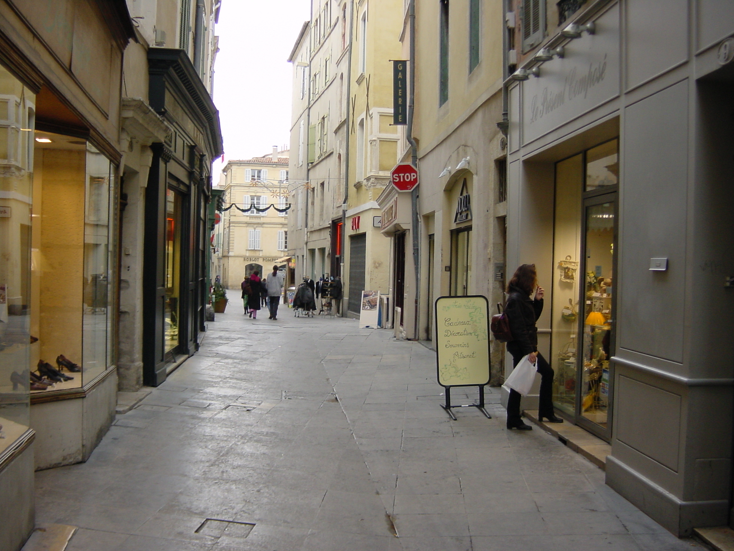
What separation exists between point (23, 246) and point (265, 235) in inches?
2336

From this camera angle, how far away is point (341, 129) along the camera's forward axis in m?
27.7

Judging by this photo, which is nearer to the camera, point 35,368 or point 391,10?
point 35,368

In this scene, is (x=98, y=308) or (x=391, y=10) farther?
(x=391, y=10)

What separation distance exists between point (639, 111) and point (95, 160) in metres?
4.57

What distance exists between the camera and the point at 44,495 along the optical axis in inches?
185

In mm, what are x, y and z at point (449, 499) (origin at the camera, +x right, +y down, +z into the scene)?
(595, 1606, 4888)

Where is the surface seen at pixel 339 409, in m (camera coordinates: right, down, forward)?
(-0.32, 1.57, 8.01)

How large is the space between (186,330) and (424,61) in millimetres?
7382

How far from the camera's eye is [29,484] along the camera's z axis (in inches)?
156

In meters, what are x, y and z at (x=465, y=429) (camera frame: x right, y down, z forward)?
(1.00, 1.56, 6.91)

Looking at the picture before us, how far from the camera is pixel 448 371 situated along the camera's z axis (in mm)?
7503

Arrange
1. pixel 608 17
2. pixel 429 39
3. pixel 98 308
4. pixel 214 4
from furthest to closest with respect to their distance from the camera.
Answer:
1. pixel 214 4
2. pixel 429 39
3. pixel 98 308
4. pixel 608 17

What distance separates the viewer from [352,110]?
2583cm

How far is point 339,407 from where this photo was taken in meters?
8.12

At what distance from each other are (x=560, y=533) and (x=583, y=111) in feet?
11.4

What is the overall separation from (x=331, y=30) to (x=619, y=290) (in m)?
28.0

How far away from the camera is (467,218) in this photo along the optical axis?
1111 centimetres

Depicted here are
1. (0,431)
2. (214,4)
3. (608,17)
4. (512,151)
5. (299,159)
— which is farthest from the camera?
(299,159)

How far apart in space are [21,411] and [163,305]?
530 cm

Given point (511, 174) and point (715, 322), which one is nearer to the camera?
point (715, 322)

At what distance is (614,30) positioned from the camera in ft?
17.2

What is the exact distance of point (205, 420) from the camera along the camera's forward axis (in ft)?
23.6
